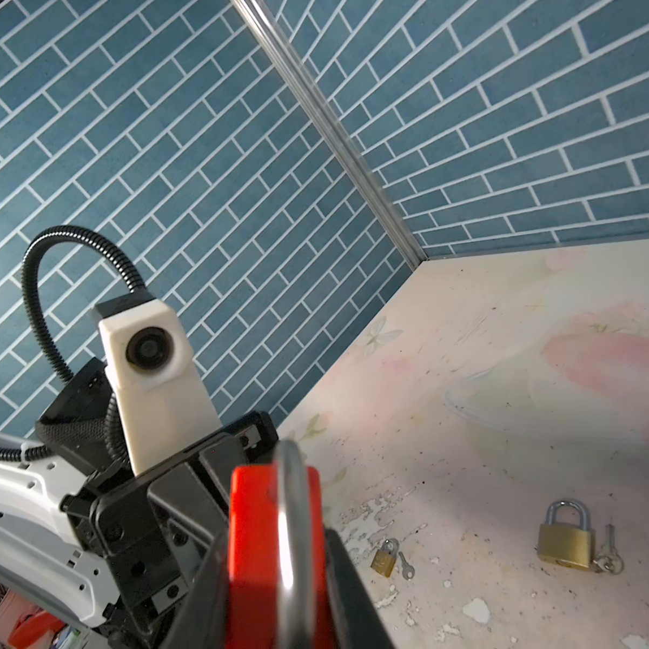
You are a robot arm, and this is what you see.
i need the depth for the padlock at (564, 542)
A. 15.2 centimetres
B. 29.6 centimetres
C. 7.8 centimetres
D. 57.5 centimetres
B

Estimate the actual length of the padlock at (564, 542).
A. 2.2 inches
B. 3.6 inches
A

